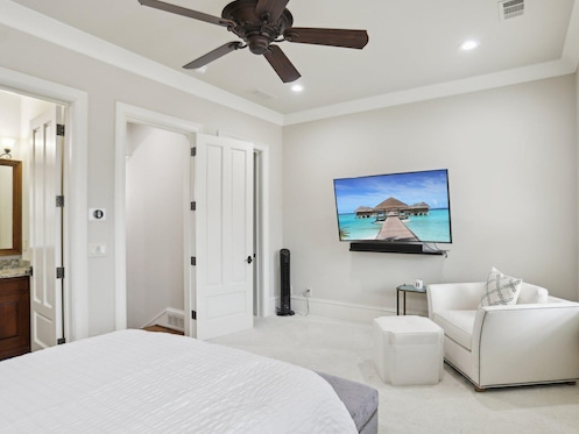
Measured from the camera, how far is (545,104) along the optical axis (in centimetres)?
341

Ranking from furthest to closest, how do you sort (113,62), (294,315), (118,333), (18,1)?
(294,315)
(113,62)
(18,1)
(118,333)

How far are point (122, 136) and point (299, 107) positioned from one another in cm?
244

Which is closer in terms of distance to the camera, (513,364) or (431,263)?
(513,364)

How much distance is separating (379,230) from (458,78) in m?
1.94

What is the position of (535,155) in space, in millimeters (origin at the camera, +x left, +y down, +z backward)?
(-2548, -638, -3457)

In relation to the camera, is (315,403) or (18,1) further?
(18,1)

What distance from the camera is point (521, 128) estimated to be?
3.54 meters

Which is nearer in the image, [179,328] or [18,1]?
[18,1]

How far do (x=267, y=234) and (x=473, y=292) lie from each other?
2.74 meters

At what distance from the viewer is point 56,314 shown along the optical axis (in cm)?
306

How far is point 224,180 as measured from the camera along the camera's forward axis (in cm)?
420

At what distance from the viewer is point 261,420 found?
3.99ft

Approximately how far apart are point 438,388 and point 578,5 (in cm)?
304

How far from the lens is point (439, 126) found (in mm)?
4026

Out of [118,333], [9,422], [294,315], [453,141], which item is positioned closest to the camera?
[9,422]

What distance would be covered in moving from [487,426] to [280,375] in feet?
5.20

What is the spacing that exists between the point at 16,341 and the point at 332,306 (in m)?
3.53

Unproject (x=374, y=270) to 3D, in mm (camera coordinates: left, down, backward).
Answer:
(-1119, 700, -4471)

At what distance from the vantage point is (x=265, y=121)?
503cm

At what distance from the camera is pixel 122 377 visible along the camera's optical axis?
1565 mm

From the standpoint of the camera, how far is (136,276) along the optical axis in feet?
16.2

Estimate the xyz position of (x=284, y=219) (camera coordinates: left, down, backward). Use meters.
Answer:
(0.06, 0.04, -5.32)
